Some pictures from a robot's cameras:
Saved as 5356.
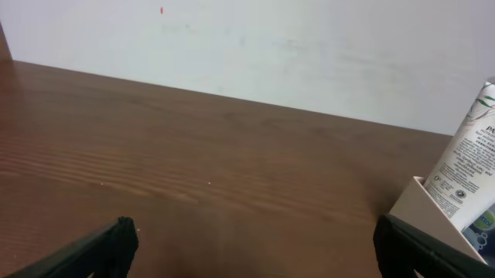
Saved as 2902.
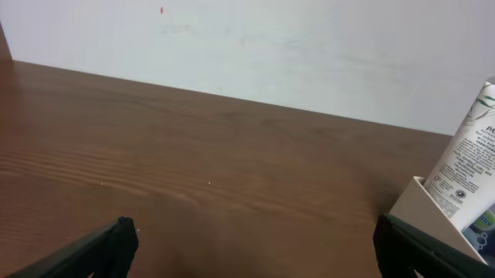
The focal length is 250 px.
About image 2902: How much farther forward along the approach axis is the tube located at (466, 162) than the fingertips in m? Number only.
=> 0.129
